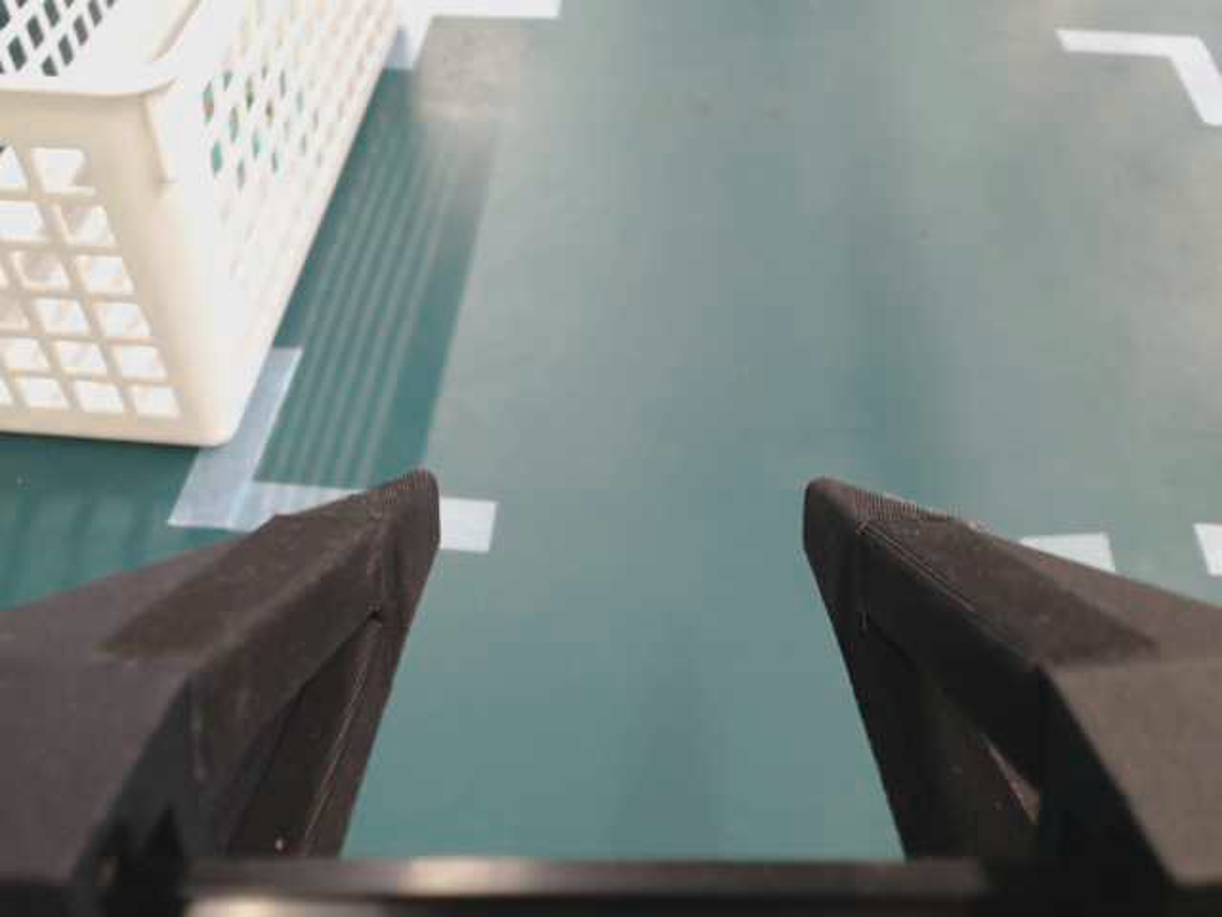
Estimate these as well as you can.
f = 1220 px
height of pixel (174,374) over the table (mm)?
Measured up from the table, pixel (174,374) is at 35 mm.

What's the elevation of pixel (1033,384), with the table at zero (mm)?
Relative to the table, the height of pixel (1033,384) is 0 mm.

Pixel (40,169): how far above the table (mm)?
Pixel (40,169) is 102 mm above the table.

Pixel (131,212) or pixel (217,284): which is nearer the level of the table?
The one that's lower is pixel (217,284).

